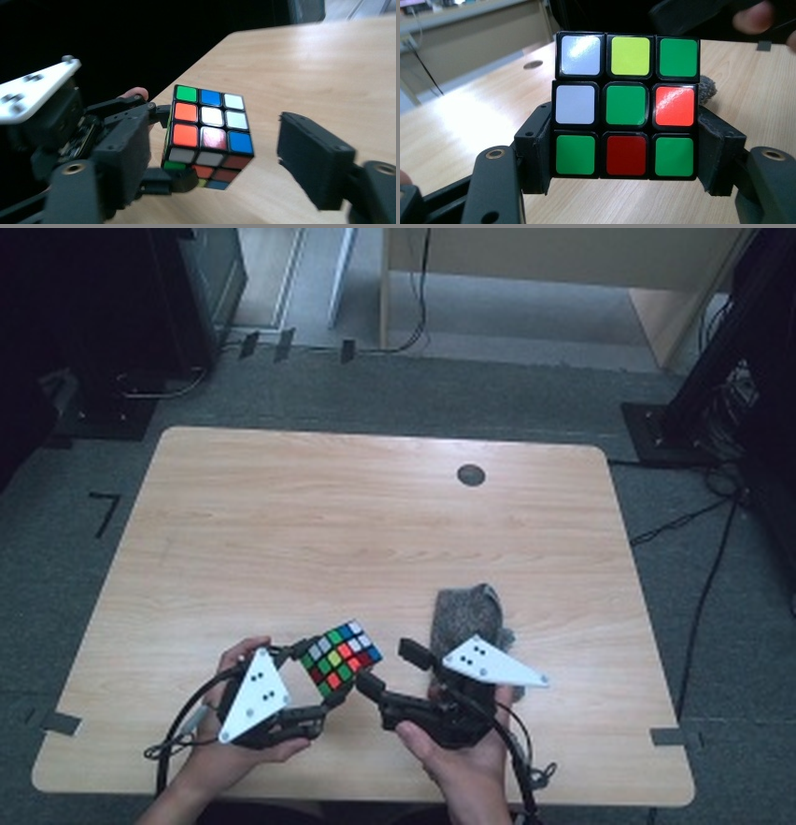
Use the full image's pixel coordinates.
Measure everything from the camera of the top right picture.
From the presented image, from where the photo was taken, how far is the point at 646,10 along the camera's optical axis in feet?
3.902

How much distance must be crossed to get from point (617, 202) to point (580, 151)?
126 millimetres

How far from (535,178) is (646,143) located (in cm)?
4.4

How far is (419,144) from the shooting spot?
30.6cm

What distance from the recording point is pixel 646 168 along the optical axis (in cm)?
8.3

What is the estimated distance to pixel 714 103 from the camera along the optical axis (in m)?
0.280

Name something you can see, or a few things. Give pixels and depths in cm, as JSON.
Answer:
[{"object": "cube", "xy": [626, 104], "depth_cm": 8.3}]

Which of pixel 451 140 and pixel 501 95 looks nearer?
pixel 451 140

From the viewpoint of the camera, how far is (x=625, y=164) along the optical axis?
0.273 feet

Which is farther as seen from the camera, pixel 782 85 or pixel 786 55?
pixel 786 55

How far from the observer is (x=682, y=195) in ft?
0.600

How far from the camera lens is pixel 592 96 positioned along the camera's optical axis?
8.3 centimetres

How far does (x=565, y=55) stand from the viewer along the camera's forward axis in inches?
3.26

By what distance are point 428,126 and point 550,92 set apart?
215 millimetres

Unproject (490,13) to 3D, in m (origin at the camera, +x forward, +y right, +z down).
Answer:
(1.488, -0.797, -0.731)

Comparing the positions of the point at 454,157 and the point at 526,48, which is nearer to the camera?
the point at 454,157

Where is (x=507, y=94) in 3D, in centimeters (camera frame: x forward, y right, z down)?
(39.4, -17.5, -3.4)

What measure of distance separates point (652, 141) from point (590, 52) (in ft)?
0.146
